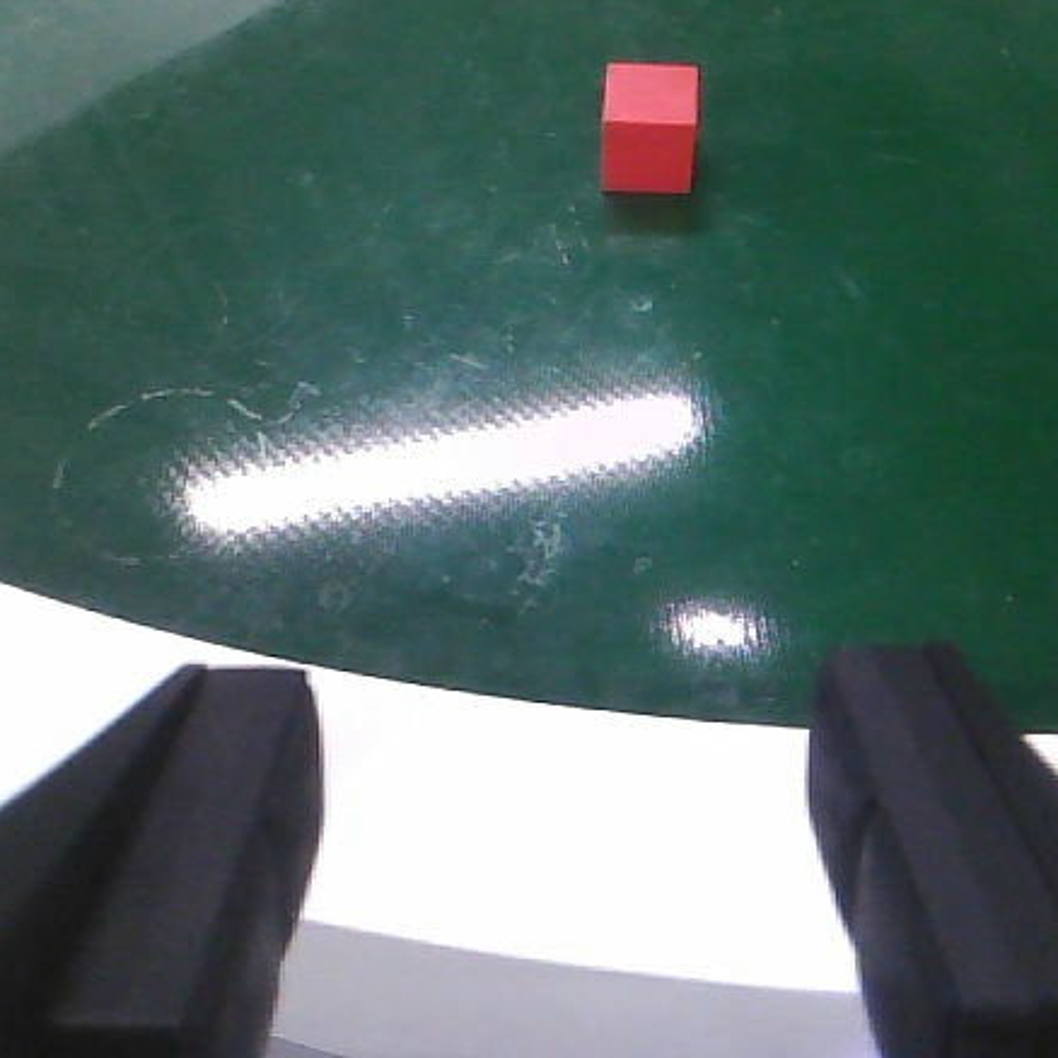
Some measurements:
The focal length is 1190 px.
Compared to 2 cm, is the red cube at (650, 126) wider?
Answer: yep
What depth does the camera see the red cube at (650, 126) at in centimeters? Leave out the unit.
Answer: 45.2
